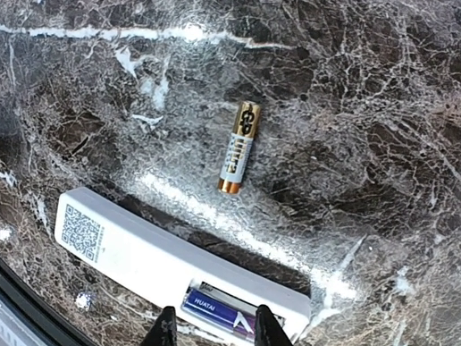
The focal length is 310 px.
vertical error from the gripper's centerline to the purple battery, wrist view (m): down by 0.041
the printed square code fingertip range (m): 0.097
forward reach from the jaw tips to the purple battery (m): 0.028
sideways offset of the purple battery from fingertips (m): right by 0.010
